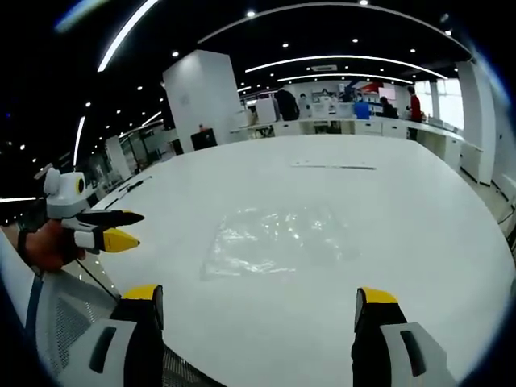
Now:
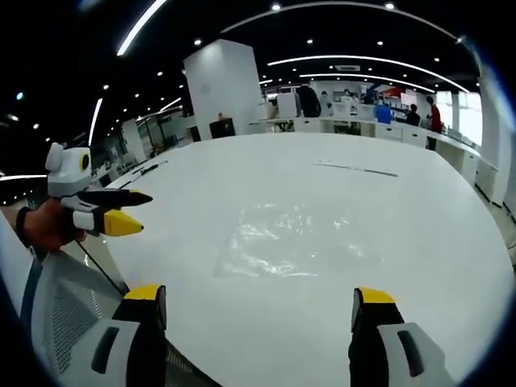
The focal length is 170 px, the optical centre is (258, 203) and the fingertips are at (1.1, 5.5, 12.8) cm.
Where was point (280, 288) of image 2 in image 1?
[262, 285]
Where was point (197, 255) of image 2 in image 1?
[184, 262]
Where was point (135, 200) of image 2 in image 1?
[128, 219]
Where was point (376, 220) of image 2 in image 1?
[355, 214]
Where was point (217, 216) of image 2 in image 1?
[200, 224]
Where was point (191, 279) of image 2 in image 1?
[180, 284]
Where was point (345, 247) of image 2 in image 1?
[324, 242]
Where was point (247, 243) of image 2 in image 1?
[229, 247]
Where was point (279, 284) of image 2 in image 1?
[261, 281]
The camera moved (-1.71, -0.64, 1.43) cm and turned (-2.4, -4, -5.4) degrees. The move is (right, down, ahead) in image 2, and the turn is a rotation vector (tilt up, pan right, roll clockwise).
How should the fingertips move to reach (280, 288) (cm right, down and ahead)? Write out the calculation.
In image 1: (262, 285)
Lens distortion: too large to triangulate
Depth by eye: about 19.7 cm
Right of the camera: about 2.8 cm
Down from the camera: about 10.8 cm
From the fingertips = (right, down, depth) - fingertips = (2.8, 10.8, 19.7) - (1.1, 5.5, 12.8) = (1.7, 5.3, 6.9) cm
Between the fingers? no
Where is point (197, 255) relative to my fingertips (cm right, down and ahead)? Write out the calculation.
In image 1: (184, 262)
Lens distortion: too large to triangulate
Depth by eye: about 26.5 cm
Right of the camera: about -10.3 cm
Down from the camera: about 8.8 cm
From the fingertips = (right, down, depth) - fingertips = (-10.3, 8.8, 26.5) - (1.1, 5.5, 12.8) = (-11.4, 3.3, 13.7) cm
Between the fingers? no
